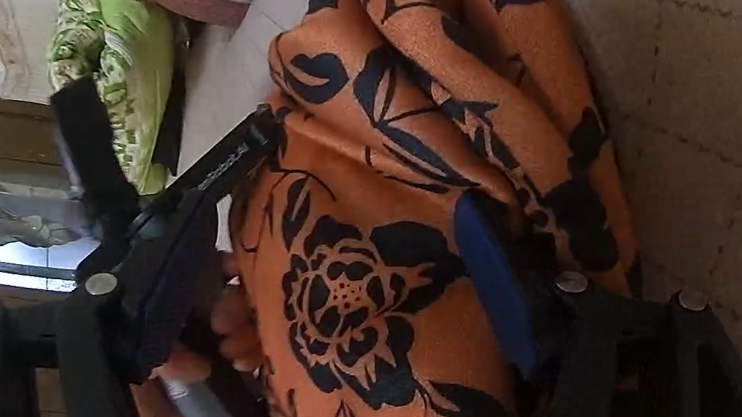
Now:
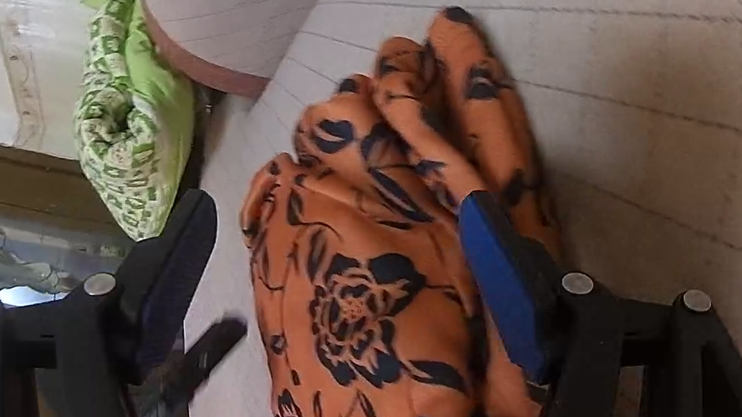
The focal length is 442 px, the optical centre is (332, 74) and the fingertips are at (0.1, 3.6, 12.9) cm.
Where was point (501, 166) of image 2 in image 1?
[563, 103]
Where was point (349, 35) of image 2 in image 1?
out of view
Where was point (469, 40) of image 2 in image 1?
out of view
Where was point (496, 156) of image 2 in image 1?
[553, 89]
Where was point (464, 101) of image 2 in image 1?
[494, 9]
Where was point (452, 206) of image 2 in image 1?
[502, 164]
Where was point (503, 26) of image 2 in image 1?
out of view
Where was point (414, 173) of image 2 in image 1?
[442, 117]
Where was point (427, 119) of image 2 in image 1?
[451, 34]
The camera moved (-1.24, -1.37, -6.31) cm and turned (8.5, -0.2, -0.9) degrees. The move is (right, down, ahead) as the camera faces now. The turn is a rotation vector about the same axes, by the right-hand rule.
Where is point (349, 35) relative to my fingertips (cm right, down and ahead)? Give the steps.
Same point in image 1: out of view, so can't triangulate
Depth ≈ 37.9 cm
Right of the camera = (x - centre x) × depth / focal length = (349 - 332) × 37.9 / 442 = 1.5 cm
Down from the camera = (y - centre y) × depth / focal length = (35 - 74) × 37.9 / 442 = -3.3 cm
Offset = (right, down, depth) - fingertips = (1.5, -3.3, 37.9) - (0.1, 3.6, 12.9) = (1.4, -6.9, 25.0) cm
Would the fingertips close on that exact spot? no
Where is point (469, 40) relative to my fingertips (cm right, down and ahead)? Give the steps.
Same point in image 1: out of view, so can't triangulate
Depth ≈ 20.5 cm
Right of the camera ≈ 6.6 cm
Down from the camera ≈ -1.6 cm
Offset = (right, down, depth) - fingertips = (6.6, -1.6, 20.5) - (0.1, 3.6, 12.9) = (6.5, -5.2, 7.6) cm
Would the fingertips close on that exact spot? no
